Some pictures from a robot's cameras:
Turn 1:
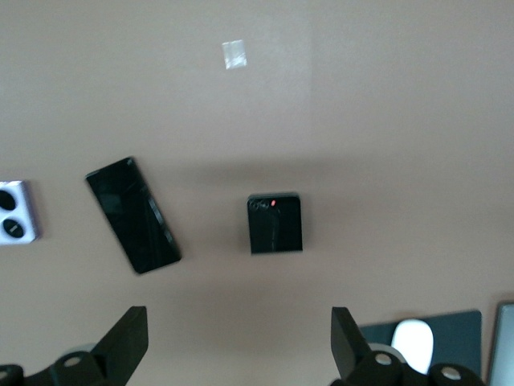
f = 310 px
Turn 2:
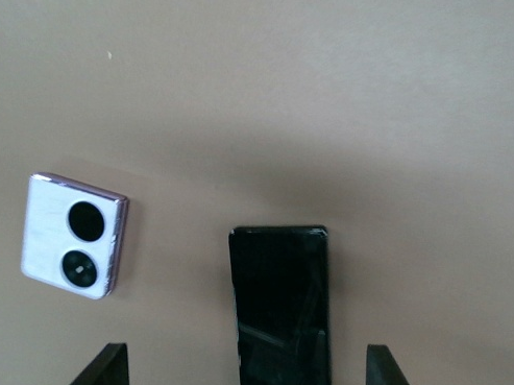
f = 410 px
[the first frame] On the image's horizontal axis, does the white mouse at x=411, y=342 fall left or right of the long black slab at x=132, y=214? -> right
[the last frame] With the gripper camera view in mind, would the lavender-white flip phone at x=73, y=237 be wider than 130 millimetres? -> no
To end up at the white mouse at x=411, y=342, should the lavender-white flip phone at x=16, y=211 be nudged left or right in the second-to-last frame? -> right
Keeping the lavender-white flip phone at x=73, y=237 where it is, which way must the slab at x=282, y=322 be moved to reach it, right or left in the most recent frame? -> left
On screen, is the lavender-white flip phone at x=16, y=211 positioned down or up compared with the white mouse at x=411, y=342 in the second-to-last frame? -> up
